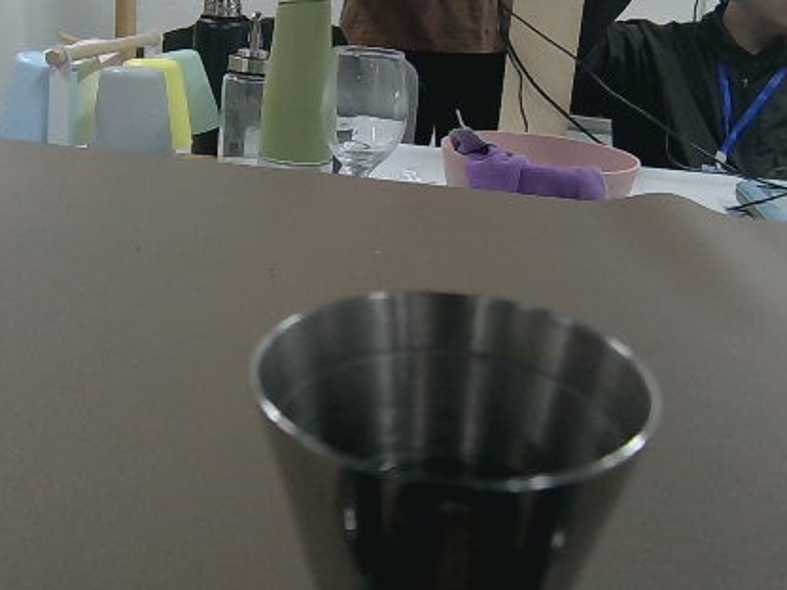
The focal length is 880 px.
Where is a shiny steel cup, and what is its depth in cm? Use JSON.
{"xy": [458, 437], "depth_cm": 14.0}
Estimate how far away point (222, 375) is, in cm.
35.4
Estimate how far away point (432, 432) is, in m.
0.140
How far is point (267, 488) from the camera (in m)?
0.280
